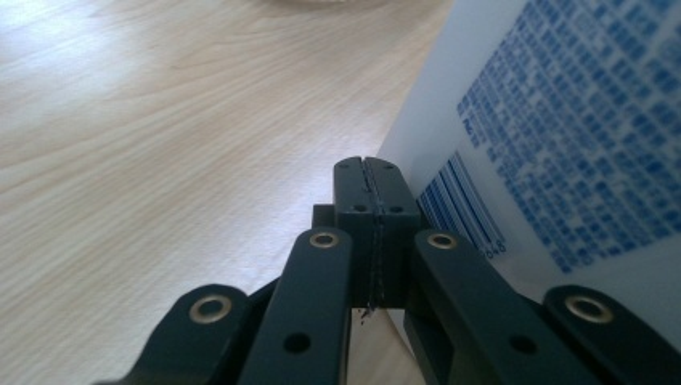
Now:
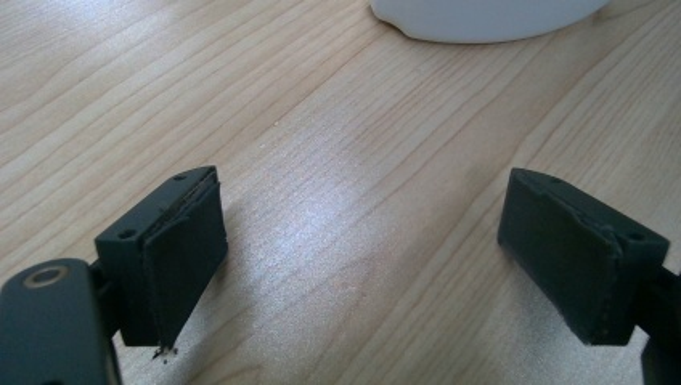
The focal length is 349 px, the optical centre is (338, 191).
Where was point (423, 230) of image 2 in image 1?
out of view
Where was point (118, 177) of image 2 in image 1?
out of view
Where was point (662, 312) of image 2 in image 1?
on the gripper
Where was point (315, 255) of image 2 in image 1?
out of view
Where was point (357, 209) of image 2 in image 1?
out of view
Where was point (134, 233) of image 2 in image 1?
on the gripper
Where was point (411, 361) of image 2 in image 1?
out of view
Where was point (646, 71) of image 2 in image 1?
out of view
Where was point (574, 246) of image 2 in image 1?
on the gripper
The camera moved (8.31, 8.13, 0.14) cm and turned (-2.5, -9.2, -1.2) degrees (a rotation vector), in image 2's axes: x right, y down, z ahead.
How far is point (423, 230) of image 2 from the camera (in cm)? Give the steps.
Same point in image 1: out of view, so can't triangulate
Estimated depth ≈ 10.5 cm
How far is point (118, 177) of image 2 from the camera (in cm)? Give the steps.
Same point in image 1: out of view, so can't triangulate
Estimated depth ≈ 10.9 cm
